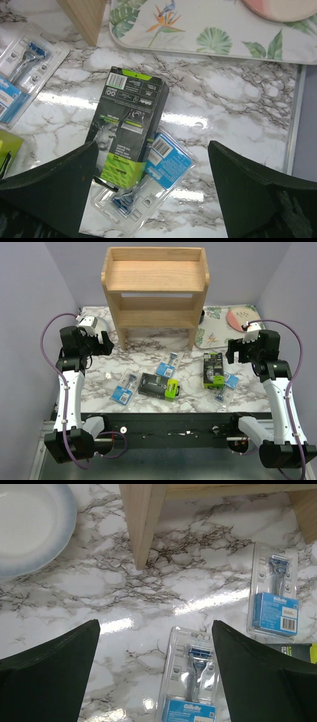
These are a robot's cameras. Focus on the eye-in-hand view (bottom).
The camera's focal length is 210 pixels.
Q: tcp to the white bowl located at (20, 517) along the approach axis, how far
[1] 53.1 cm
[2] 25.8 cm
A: [2] 25.8 cm
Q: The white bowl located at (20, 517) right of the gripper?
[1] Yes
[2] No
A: [2] No
